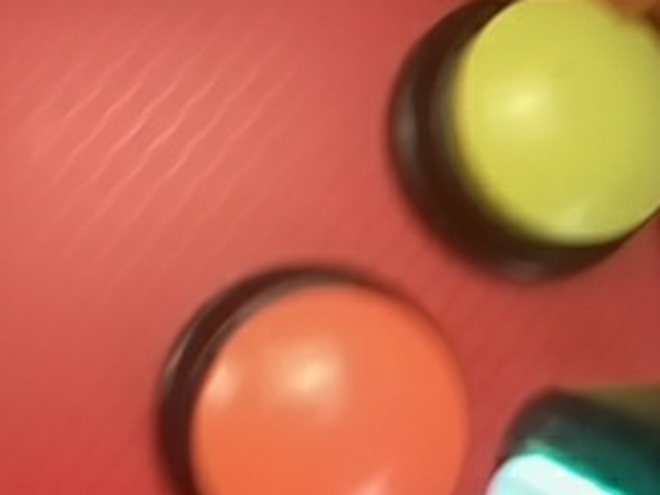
Q: In terms of depth, which comes first from the camera: the orange button near (328, 426) or the spot at (264, 207)? Answer in a sentence.
A: That would be the orange button near (328, 426).
Q: depth of the spot at (135, 132)
Report lengths in cm. Tell me briefly.
A: Estimated at 27.1 cm.
Q: Find the depth of the yellow button near (568, 119). Report lengths in cm. Tell me briefly.
A: 26.5 cm from the camera.
Q: From the viewpoint of this shot, is the spot at (504, 166) under 13 cm away?
A: No
Q: Checking: how far is the spot at (269, 117) from my camera right now? Report lengths in cm. Tell me briefly.
A: Estimated at 28.3 cm.
Q: I want to know how far the spot at (357, 460) is from the camera. Report lengths in cm. Answer in a sentence.
A: I'd say 23.9 cm.
Q: From where this photo was taken, how far away is the spot at (529, 135)? Report lengths in cm. Tell me briefly.
A: Maybe 26.2 cm.
Q: Where along the depth axis is the spot at (6, 488), counting from the camera? Report lengths in cm. Tell me briefly.
A: 25.0 cm or so.
